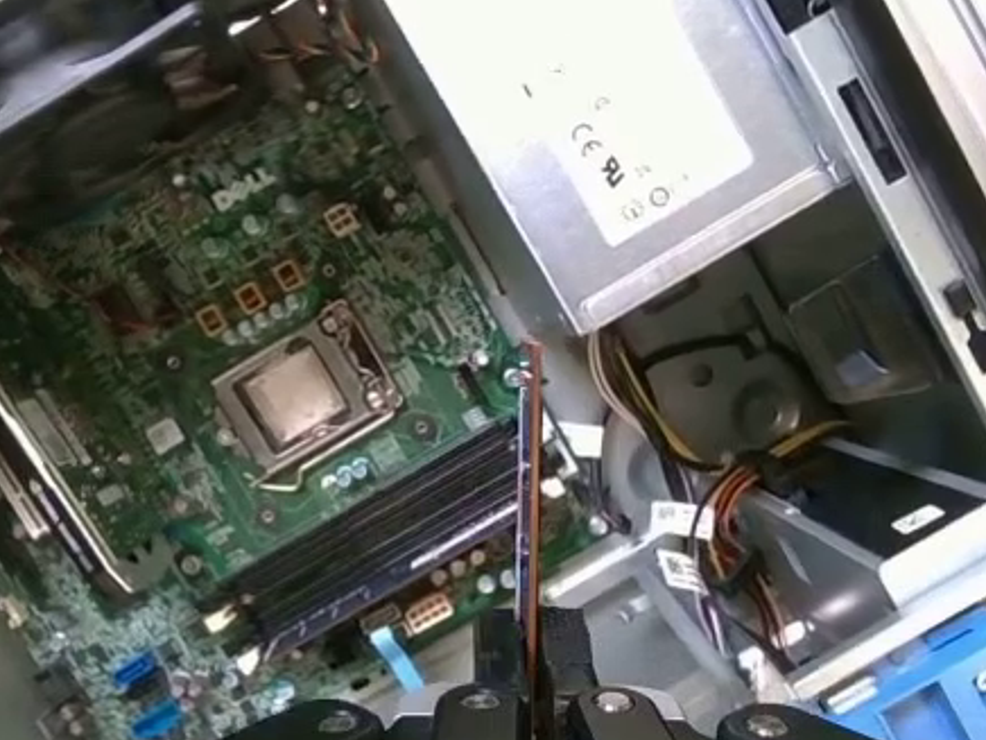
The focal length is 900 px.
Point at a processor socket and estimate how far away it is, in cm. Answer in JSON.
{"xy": [308, 394], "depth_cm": 36.8}
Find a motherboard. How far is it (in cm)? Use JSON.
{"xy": [202, 410], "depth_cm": 37.3}
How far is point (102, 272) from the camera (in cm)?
36.8
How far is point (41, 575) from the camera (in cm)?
37.8
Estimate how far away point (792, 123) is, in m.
0.225
